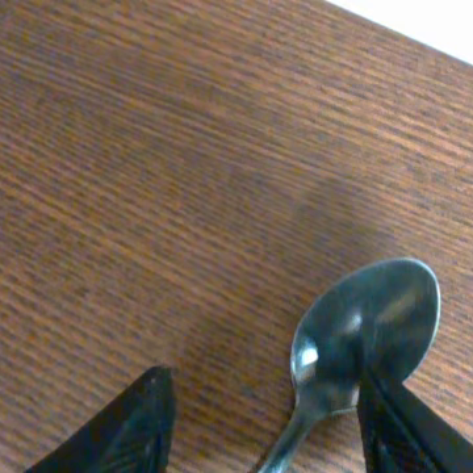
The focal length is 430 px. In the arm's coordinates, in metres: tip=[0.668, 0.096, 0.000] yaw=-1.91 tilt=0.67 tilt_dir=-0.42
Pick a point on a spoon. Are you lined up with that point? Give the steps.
Spoon: at (365, 327)
Spot straight below the gripper: (263, 385)
Offset right in the image ≈ 0.023 m
Offset up in the image ≈ 0.013 m
Image right, in the arm's axes = (cos(yaw), sin(yaw)) = (cos(-1.91), sin(-1.91)) = (-0.333, -0.943)
Image up, in the arm's axes = (-sin(yaw), cos(yaw)) = (0.943, -0.333)
Move = offset right * image right + offset up * image up = 0.023 * (-0.333, -0.943) + 0.013 * (0.943, -0.333) = (0.005, -0.026) m
Target = tip + move = (0.668, 0.096) + (0.005, -0.026) = (0.673, 0.070) m
Distance to move = sqrt(0.005^2 + (-0.026)^2) = 0.026 m
Lined up (within 0.02 m)? 0.026 >= 0.02, so no
